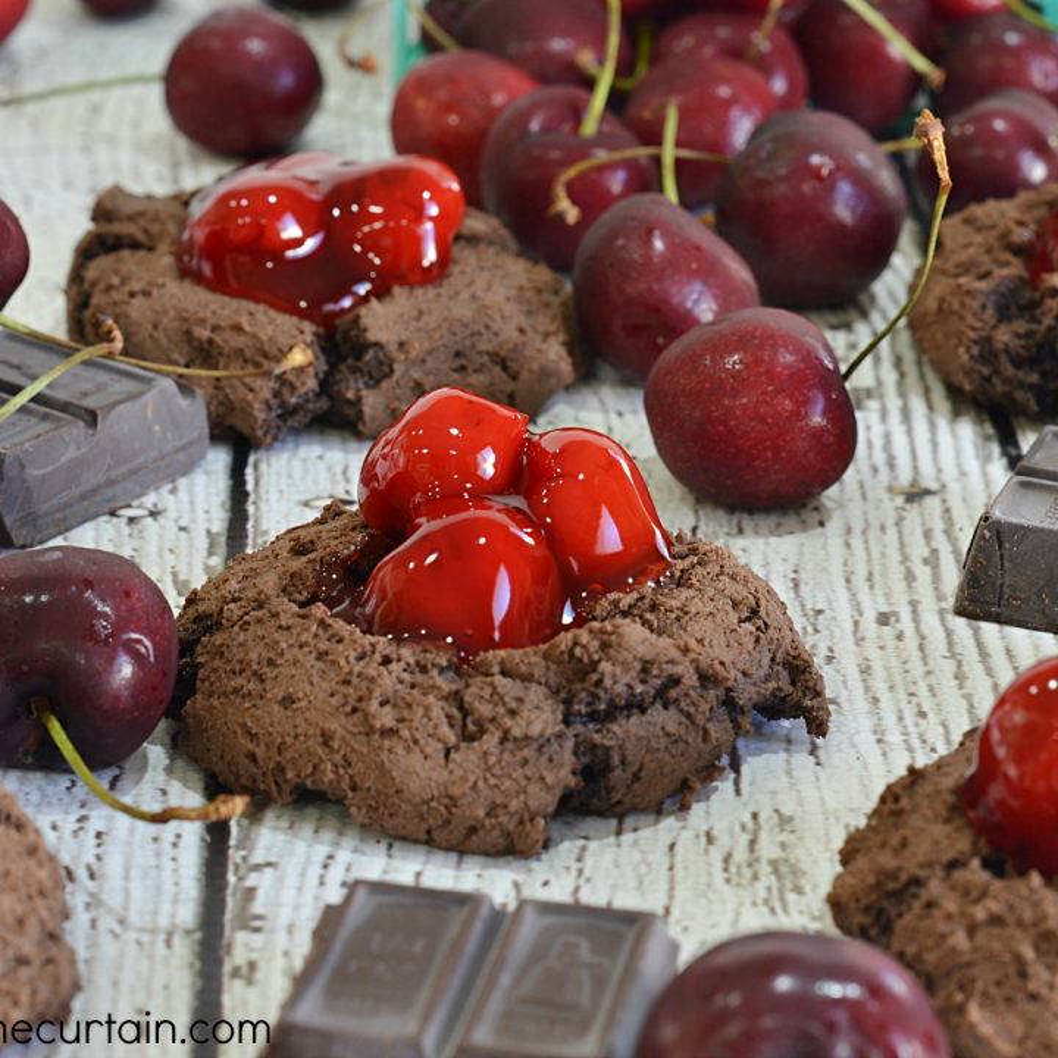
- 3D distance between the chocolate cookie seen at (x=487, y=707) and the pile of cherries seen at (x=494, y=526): 2.0 centimeters
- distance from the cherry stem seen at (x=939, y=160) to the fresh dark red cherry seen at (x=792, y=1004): 12.9 centimeters
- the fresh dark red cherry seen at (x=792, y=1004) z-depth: 26.1 centimeters
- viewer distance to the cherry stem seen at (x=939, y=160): 35.5 centimeters
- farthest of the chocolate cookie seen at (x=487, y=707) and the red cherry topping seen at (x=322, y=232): The red cherry topping
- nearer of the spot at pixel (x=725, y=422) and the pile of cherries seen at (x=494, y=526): The pile of cherries seen at (x=494, y=526)
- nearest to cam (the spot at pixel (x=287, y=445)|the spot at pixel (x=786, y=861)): The spot at pixel (x=786, y=861)
